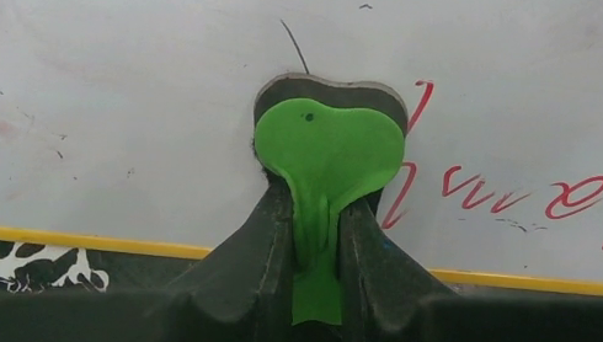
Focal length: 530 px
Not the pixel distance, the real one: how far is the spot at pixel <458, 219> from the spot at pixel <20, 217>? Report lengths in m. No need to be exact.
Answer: Approximately 0.14m
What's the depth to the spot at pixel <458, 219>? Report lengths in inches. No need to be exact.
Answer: Approximately 6in
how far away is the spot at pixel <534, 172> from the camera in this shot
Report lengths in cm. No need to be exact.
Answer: Approximately 14cm
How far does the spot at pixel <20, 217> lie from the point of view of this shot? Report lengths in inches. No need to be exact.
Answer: Approximately 7in
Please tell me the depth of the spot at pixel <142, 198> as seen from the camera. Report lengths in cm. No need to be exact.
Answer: Approximately 16cm
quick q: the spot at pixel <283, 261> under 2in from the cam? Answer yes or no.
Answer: No
